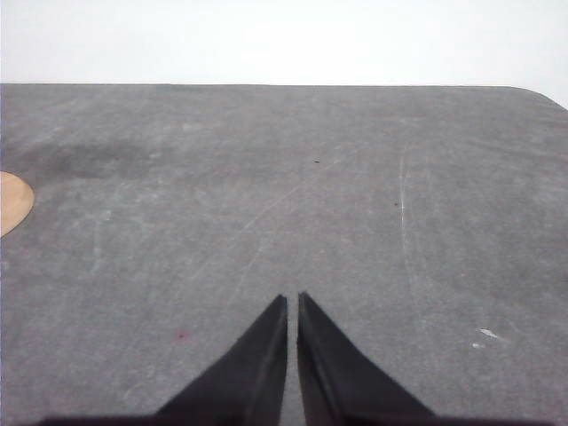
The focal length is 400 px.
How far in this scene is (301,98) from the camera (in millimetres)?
626

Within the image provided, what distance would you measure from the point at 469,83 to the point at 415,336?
1.864 feet

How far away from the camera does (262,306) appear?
27.1cm

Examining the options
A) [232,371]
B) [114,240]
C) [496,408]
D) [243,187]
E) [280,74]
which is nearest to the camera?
[232,371]

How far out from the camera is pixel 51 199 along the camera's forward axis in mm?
382

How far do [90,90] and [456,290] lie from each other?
0.631 m

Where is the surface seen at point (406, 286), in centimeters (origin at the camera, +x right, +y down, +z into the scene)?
(8.2, 5.3, 28.7)

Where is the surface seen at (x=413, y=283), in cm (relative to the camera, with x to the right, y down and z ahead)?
(8.8, 5.2, 29.0)

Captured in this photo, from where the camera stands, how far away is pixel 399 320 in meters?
0.261

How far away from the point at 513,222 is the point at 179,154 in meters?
0.348

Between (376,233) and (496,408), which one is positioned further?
(376,233)

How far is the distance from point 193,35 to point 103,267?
0.481 m

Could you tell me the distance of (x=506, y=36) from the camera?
640 millimetres

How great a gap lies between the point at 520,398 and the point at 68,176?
1.413 ft

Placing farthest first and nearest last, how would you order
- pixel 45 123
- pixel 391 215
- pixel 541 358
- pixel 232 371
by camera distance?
pixel 45 123 → pixel 391 215 → pixel 541 358 → pixel 232 371

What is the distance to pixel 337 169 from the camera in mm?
433

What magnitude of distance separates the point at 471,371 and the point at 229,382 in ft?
0.661

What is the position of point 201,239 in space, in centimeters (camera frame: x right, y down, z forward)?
(-7.4, 2.3, 33.1)

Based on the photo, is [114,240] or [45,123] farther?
[45,123]

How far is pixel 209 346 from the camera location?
0.802ft

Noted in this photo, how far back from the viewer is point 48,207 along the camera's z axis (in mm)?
370

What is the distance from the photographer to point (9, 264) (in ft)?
1.000

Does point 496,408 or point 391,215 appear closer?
point 496,408
